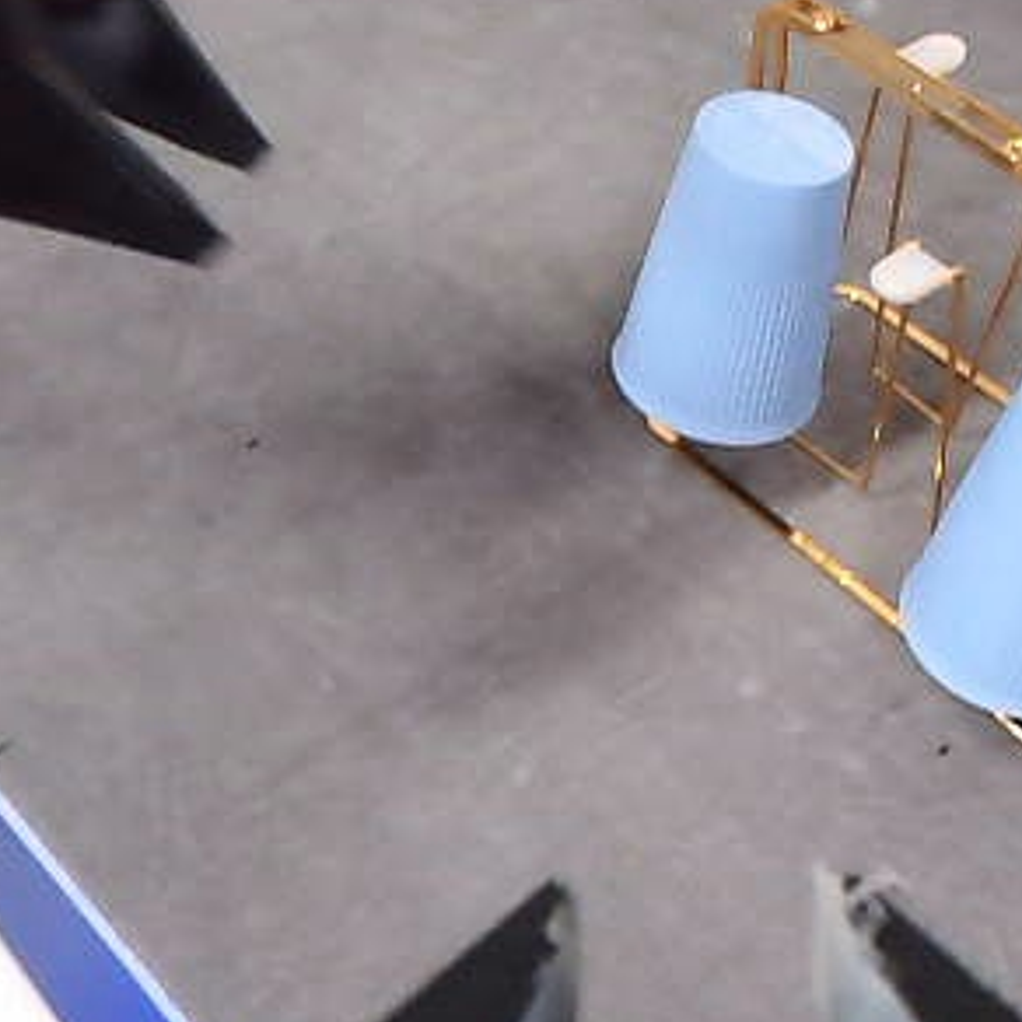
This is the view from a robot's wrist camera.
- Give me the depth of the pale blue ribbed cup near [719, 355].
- Somewhere near 22 in.
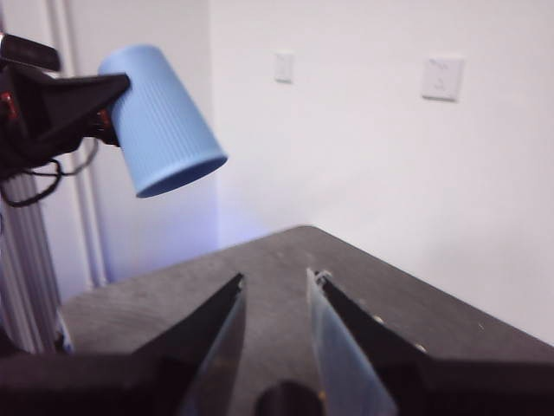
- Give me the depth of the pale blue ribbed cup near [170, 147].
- Somewhere near 11 in.
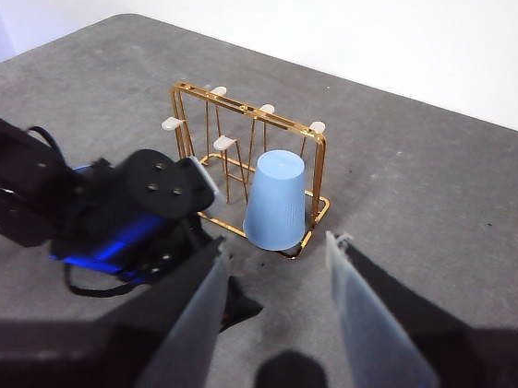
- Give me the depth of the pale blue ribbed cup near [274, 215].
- Somewhere near 19 in.
